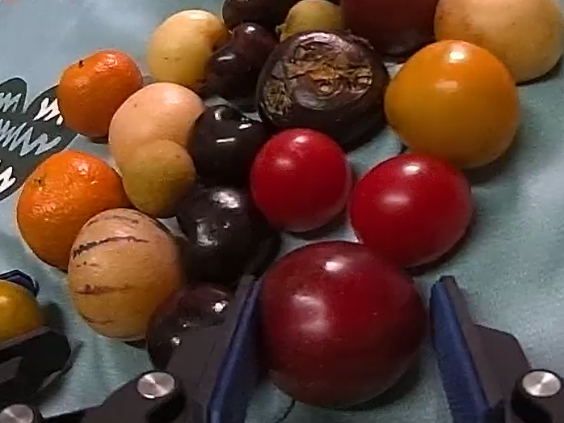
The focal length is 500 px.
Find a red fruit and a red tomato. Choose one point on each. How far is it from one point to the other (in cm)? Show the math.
Red fruit: at (342, 317), depth ≈ 10.2 cm
Red tomato: at (301, 179), depth ≈ 13.9 cm
Difference across the image ≈ 3.1 cm
Depth difference = 13.9 − 10.2 = 3.7 cm
Straight-line distance = √(difference across the image² + depth difference²) = √(3.1² + 3.7²) = 4.8 cm
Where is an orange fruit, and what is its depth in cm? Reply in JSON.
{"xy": [73, 186], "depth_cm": 15.9}
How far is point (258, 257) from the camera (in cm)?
14.7
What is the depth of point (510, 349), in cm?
9.0
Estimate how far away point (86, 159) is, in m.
0.168
